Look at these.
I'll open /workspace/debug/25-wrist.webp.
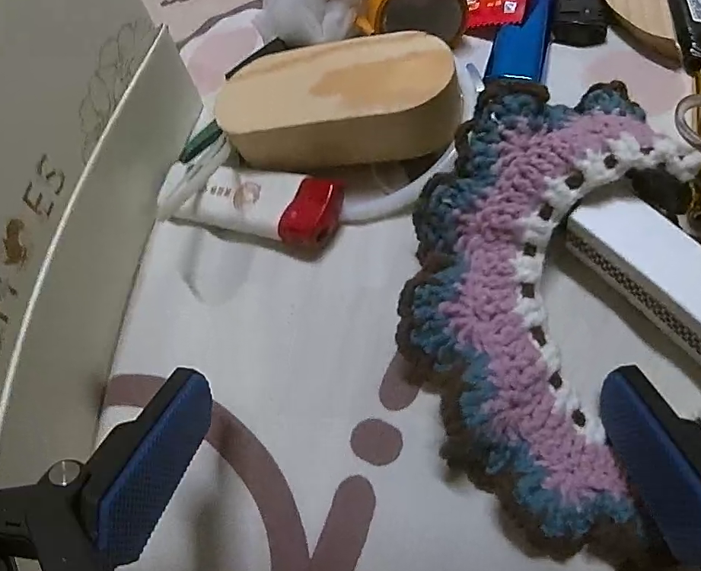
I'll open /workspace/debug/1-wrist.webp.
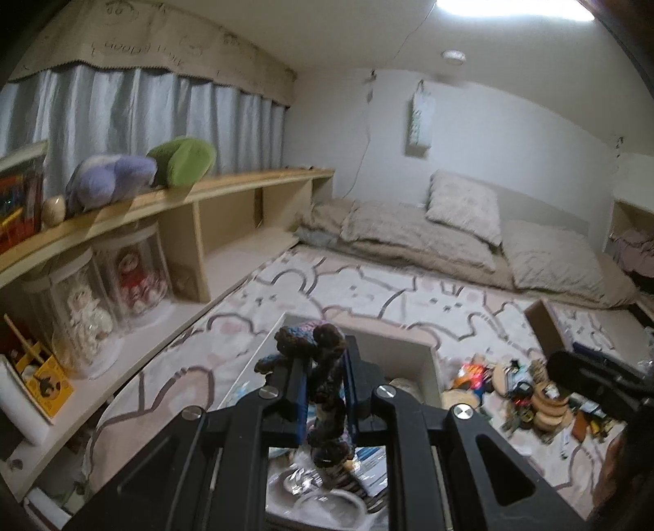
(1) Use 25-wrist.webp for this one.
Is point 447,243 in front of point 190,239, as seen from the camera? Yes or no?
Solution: Yes
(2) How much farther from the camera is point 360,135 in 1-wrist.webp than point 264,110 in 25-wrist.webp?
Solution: 105.8 centimetres
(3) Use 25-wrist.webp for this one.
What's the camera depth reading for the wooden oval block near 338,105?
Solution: ~13.8 centimetres
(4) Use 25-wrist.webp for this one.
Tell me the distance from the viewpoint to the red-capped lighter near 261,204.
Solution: ~15.5 centimetres
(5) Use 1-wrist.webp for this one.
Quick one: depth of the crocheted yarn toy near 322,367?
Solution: ~9.0 centimetres
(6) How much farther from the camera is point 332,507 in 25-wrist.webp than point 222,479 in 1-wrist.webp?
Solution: 7.3 centimetres
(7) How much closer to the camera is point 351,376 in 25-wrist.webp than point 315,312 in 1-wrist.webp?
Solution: 51.6 centimetres
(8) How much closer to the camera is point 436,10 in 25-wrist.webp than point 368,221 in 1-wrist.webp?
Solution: 81.2 centimetres
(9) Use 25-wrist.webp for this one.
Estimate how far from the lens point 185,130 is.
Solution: ~19.8 centimetres
